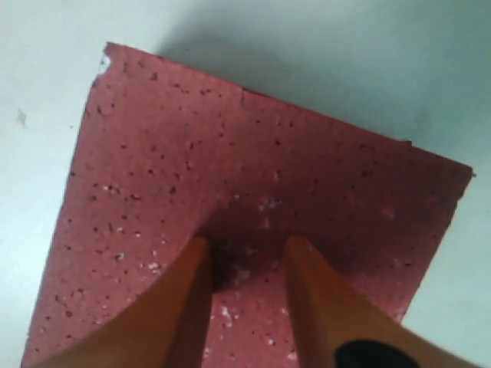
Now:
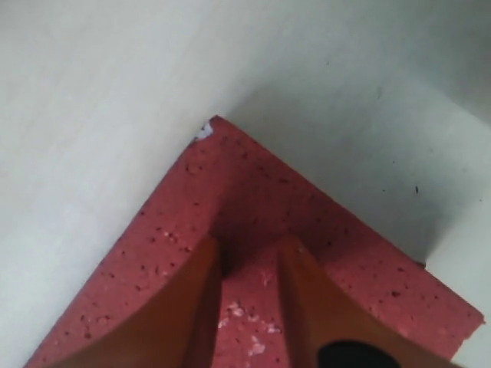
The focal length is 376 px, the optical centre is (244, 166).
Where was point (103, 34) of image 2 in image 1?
out of view
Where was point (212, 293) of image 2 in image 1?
on the gripper
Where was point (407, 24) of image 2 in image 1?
out of view
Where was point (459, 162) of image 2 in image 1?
out of view
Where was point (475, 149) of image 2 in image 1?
out of view
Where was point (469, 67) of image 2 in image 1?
out of view
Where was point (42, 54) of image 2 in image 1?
out of view
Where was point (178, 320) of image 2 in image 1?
on the gripper
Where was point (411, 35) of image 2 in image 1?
out of view
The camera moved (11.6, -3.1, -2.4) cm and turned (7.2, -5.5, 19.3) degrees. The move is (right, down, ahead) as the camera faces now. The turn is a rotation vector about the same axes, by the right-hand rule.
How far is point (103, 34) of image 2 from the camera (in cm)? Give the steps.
Same point in image 1: out of view, so can't triangulate
Depth ~ 16.5 cm
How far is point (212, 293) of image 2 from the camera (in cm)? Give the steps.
Same point in image 1: it moves with the camera, so can't triangulate
Depth ~ 10.1 cm
